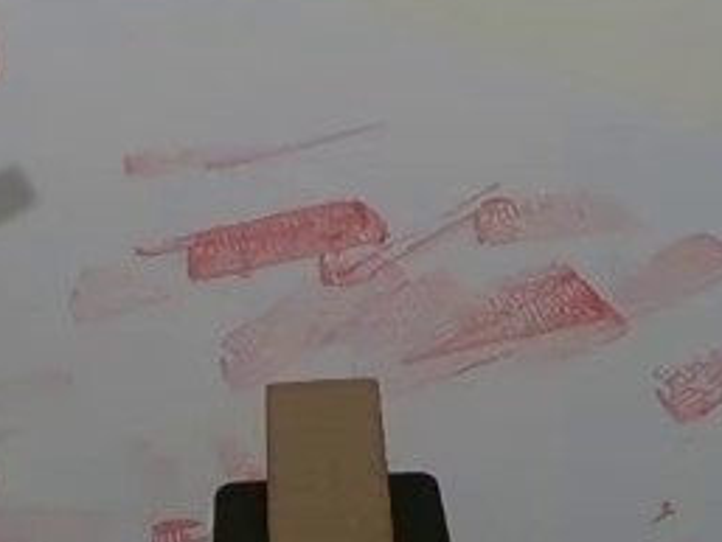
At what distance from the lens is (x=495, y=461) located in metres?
0.21

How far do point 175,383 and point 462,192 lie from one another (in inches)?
2.90

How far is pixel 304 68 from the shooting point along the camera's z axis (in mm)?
255

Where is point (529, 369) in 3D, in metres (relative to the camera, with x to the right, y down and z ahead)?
(0.032, 0.019, 0.217)

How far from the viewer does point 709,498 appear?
20.6 cm

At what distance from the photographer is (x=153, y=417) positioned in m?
0.21

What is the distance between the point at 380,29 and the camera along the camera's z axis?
0.858ft

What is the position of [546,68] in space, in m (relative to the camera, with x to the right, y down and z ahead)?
(0.043, -0.047, 0.257)

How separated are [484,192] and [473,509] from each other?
0.07m

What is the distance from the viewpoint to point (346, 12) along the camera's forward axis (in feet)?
0.86

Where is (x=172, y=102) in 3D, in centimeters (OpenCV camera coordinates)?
(-4.3, -3.8, 24.9)

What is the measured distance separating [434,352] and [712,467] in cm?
5.5

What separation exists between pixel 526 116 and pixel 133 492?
0.12 meters

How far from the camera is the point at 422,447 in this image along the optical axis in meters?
0.21

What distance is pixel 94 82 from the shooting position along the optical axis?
252mm

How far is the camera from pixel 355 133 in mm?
246
